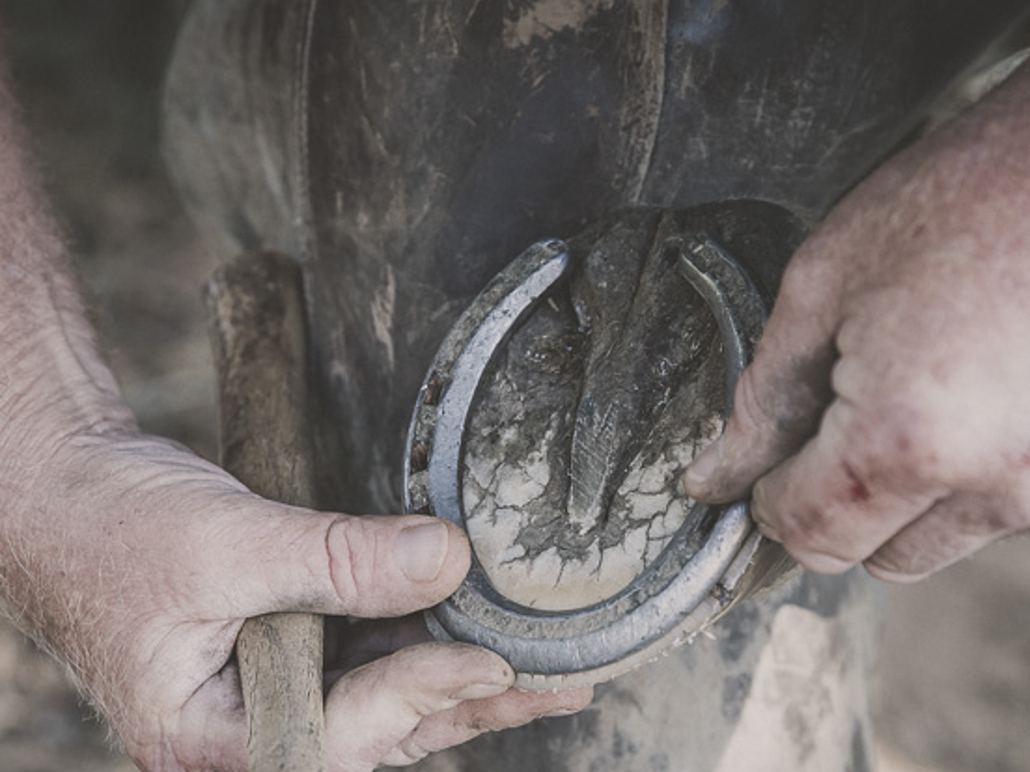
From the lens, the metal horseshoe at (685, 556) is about 511 millimetres away.
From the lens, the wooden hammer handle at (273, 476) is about 581 millimetres away.
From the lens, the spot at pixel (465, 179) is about 577 millimetres away.
